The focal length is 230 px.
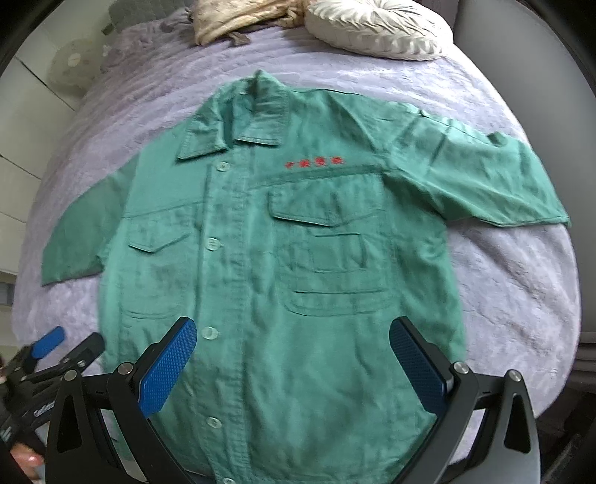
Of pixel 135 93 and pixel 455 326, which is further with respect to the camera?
pixel 135 93

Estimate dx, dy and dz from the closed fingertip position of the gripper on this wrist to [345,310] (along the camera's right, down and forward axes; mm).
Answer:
(48, 16, 72)

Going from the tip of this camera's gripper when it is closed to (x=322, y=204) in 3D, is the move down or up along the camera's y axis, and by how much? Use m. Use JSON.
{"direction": "up", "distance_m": 0.087}

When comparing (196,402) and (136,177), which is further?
(136,177)

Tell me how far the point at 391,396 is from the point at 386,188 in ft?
0.69

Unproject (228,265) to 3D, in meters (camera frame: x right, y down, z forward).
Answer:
(-0.066, 0.013, 0.233)

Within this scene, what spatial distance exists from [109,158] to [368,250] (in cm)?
55.1

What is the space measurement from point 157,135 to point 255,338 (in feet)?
1.31

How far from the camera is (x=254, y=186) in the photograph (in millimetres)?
255

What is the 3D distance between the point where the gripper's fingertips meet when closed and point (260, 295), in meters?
0.09

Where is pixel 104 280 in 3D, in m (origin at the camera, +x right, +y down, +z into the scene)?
(-0.297, 0.044, 0.271)

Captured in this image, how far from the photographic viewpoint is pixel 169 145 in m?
0.31

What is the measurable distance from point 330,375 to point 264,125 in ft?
1.00

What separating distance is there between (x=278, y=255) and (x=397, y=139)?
0.20 m

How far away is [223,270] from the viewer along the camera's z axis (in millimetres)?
233

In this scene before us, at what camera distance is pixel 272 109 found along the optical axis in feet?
0.91

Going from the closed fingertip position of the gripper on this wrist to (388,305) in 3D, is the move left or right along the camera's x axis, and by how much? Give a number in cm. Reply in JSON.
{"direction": "right", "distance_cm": 8.8}

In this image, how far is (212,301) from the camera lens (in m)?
0.23

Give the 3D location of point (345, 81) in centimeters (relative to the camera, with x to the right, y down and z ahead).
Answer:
(9.0, -28.5, 29.5)

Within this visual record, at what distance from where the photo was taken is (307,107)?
0.872 ft

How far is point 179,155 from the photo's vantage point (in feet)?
0.96

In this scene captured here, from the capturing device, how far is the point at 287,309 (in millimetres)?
210

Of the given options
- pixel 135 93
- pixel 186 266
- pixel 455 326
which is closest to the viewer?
pixel 455 326

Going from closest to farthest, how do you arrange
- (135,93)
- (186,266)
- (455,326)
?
(455,326) → (186,266) → (135,93)

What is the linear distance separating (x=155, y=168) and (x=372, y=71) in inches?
16.18
